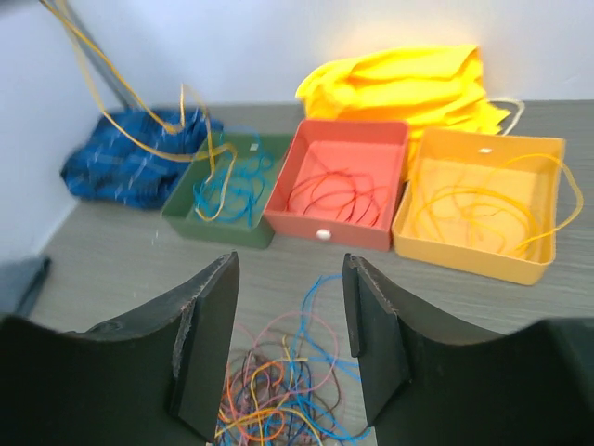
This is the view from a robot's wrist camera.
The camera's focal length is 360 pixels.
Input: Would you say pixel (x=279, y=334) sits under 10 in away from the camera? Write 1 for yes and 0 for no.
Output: 0
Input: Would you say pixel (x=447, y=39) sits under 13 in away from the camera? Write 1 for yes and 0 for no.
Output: 0
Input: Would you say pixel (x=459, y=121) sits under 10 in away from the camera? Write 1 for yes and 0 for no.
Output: 0
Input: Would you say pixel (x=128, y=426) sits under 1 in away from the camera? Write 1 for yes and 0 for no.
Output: 0
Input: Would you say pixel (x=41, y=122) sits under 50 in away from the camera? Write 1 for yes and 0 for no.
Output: 1
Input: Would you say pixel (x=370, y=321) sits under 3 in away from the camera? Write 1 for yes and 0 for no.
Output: 0
